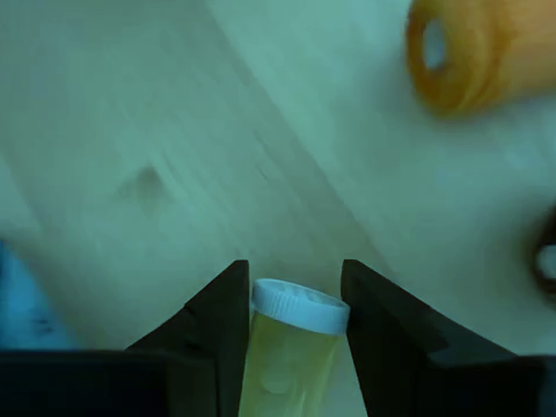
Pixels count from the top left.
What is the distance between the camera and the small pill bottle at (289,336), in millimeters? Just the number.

100

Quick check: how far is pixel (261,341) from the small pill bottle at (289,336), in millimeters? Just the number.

8

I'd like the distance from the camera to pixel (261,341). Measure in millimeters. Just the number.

101

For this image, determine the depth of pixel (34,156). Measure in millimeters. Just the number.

151

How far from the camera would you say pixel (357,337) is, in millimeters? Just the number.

89

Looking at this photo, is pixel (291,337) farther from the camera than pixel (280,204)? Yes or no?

no

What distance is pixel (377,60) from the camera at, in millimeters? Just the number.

142

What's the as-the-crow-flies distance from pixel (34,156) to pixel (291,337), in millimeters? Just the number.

130

